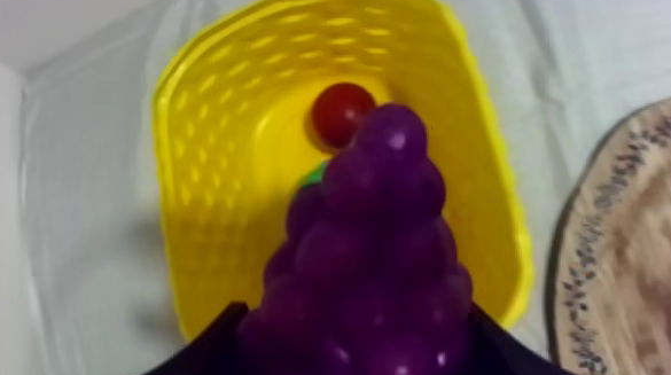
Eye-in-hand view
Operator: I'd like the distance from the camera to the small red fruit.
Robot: 31.2 cm
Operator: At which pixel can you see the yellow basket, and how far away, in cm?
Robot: column 219, row 155, 32.5 cm
